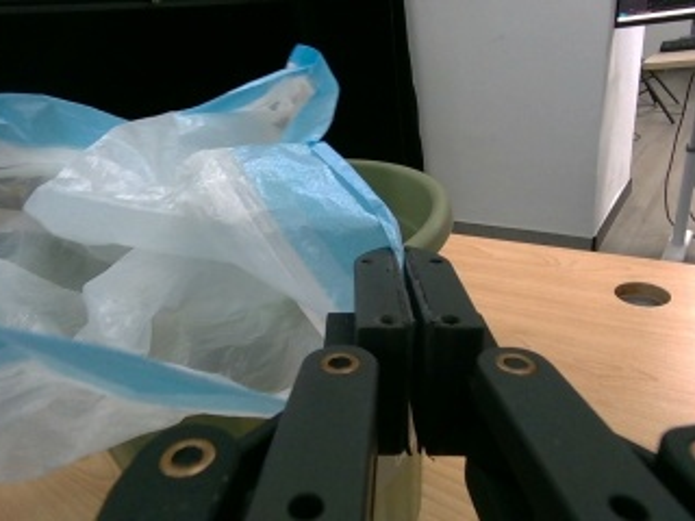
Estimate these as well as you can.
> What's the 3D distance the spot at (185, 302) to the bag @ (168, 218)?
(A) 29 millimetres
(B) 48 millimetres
(A) 29 millimetres
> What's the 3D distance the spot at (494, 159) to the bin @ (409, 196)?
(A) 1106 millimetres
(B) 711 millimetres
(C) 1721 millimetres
(C) 1721 millimetres
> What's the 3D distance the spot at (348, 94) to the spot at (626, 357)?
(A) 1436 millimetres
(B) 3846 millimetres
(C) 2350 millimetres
(A) 1436 millimetres
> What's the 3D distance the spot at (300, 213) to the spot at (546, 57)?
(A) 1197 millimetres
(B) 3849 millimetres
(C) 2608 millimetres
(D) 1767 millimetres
(D) 1767 millimetres
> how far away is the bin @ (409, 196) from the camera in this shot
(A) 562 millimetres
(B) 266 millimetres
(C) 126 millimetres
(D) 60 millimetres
(B) 266 millimetres
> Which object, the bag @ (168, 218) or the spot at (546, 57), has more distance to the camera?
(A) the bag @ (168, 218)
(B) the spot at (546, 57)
(B) the spot at (546, 57)
